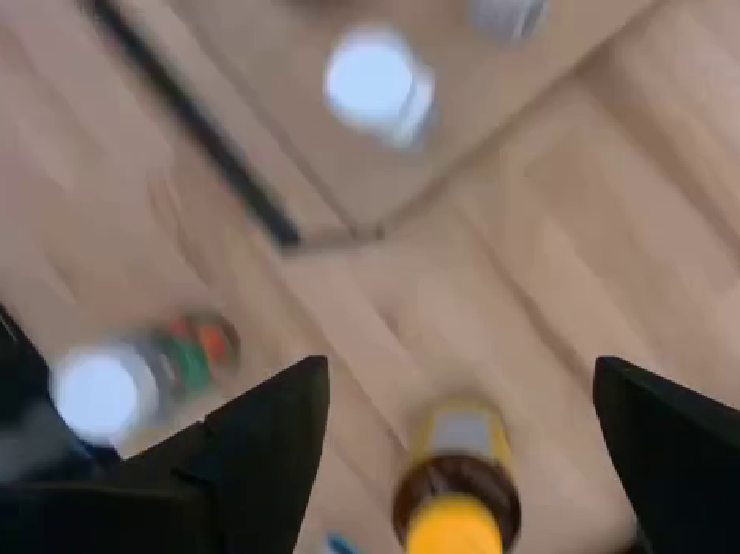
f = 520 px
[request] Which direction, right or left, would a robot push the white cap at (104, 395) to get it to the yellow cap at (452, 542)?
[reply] Right
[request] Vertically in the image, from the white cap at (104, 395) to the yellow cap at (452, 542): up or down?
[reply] Down
